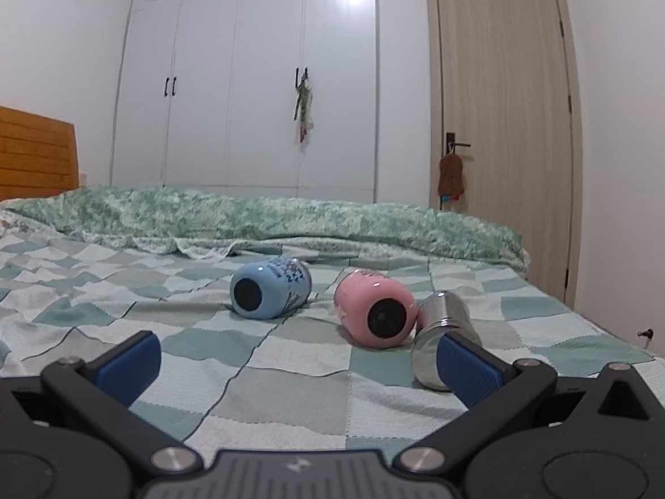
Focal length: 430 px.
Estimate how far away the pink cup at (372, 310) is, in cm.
48.5
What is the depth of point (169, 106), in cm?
255.5
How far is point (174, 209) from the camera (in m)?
1.40
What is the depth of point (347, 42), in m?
2.31
